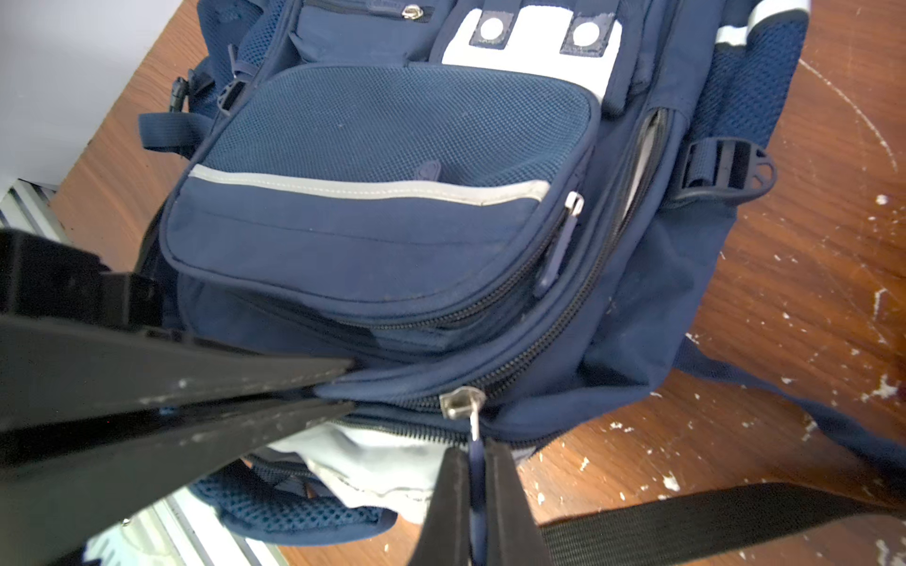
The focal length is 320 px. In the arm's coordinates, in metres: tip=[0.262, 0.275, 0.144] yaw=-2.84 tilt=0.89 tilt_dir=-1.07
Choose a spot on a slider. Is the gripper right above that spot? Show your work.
Slider: pixel (461, 401)
Where the gripper would land: (456, 460)
Error right in the picture ≈ 0.000 m
Error up in the picture ≈ 0.016 m
Picture right, in the arm's axes = (cos(yaw), sin(yaw)) = (cos(-2.84), sin(-2.84)) = (-0.955, -0.297)
Picture up, in the arm's axes = (-sin(yaw), cos(yaw)) = (0.297, -0.955)
Move = error right · picture right + error up · picture up = 0.000 · (-0.955, -0.297) + 0.016 · (0.297, -0.955) = (0.005, -0.015) m
New position = tip + move = (0.262, 0.275) + (0.005, -0.015) = (0.267, 0.260) m
Length of the move = √(0.005² + (-0.015)²) = 0.016 m
Lined up (within 0.02 m)? 0.016 < 0.02, so yes
